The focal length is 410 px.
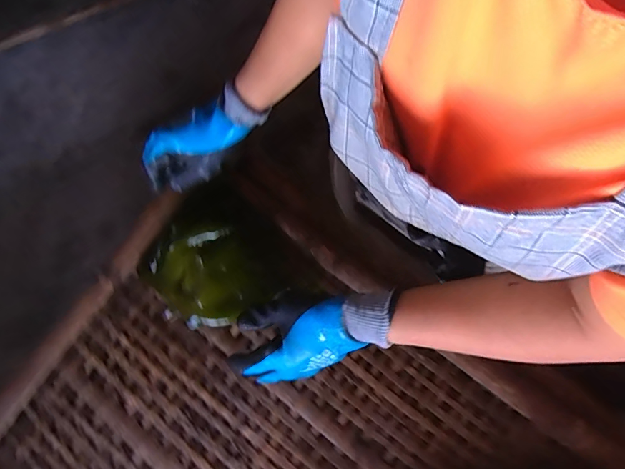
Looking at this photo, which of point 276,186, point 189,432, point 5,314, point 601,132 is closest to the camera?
point 601,132

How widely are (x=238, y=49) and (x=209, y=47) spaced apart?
100 millimetres

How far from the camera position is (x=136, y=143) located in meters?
1.42

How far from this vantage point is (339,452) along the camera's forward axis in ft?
1.65

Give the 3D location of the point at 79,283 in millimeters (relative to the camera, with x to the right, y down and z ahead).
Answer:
(-775, 163, 1358)

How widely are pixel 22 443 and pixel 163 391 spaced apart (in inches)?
7.57

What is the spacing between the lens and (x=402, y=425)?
510 millimetres

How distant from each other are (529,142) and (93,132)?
4.912ft

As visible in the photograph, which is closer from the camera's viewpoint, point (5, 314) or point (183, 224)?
point (183, 224)

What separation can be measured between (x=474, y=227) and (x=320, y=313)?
0.20 m

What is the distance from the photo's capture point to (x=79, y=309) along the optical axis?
0.54 m

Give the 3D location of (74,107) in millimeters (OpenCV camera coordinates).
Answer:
(-816, -434, 1398)

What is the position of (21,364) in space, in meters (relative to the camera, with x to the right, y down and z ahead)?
(-0.911, 0.406, 1.278)

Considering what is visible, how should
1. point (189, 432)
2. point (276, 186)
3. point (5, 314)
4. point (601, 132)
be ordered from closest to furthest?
point (601, 132) < point (189, 432) < point (276, 186) < point (5, 314)

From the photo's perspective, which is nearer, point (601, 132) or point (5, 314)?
point (601, 132)

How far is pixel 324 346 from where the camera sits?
1.345ft

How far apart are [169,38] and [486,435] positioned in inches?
58.57

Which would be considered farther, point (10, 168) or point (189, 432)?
point (10, 168)

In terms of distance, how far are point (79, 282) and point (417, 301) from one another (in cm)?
132.1

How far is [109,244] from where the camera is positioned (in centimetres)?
138.0

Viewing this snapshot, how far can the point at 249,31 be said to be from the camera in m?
1.46

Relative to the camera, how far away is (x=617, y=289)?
0.786 feet

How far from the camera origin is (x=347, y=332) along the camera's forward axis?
0.39 metres
